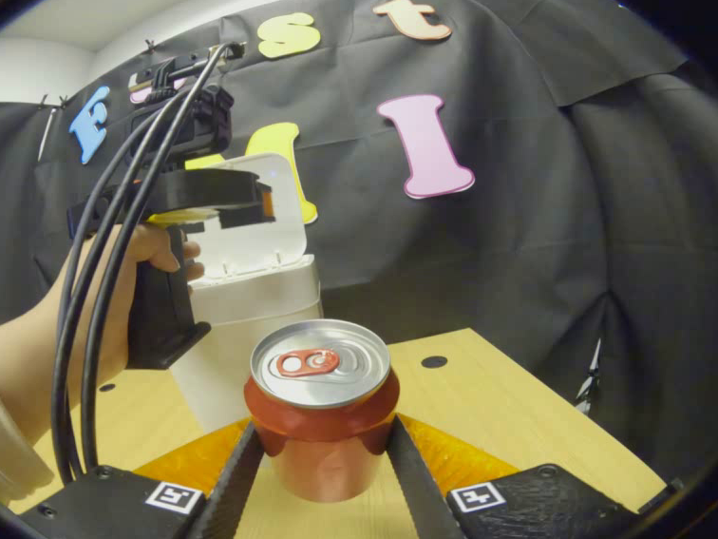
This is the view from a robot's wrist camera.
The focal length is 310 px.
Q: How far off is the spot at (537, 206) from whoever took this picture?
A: 64.5 centimeters.
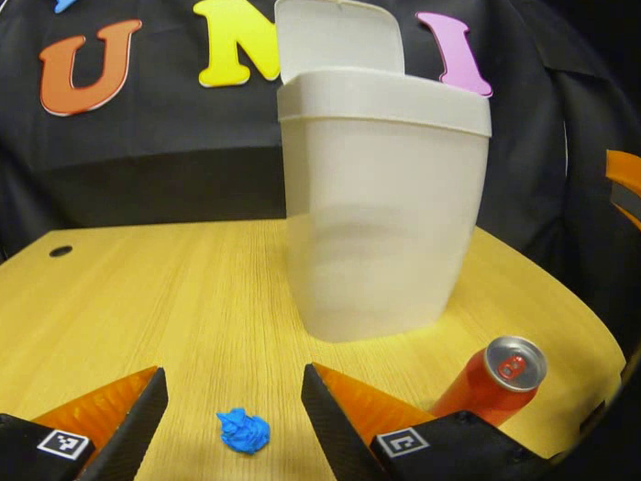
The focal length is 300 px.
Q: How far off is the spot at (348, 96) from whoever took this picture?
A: 17.6 centimeters.
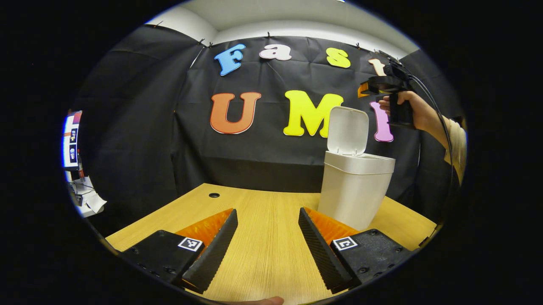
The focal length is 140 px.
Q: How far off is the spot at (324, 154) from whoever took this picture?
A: 63.1 centimeters.
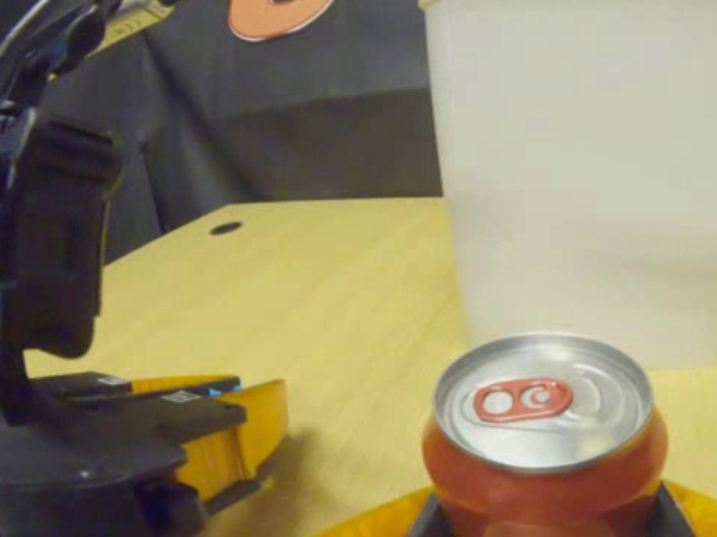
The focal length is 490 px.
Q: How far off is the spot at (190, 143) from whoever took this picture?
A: 95.3 centimeters.
